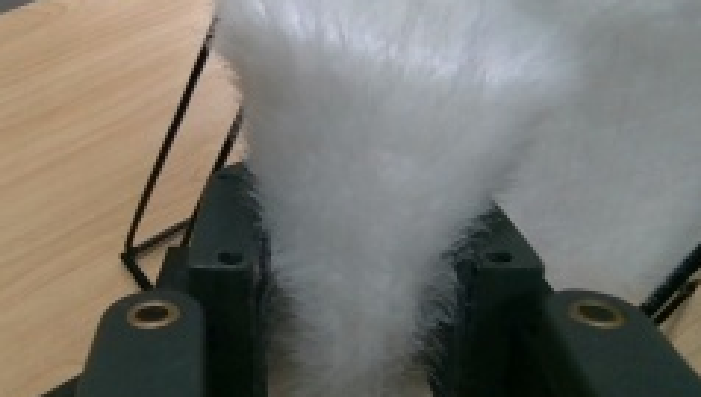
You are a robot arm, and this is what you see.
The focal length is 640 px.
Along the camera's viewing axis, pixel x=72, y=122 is 0.32 metres out.
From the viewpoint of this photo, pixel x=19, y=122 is 0.31 metres away.
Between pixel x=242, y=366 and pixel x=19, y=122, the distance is 0.29 metres.
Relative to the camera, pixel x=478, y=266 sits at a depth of 0.08 metres.
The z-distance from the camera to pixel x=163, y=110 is 0.33 metres.
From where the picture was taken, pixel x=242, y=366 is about 0.08 metres away.
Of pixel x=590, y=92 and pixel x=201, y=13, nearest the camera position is pixel x=590, y=92.
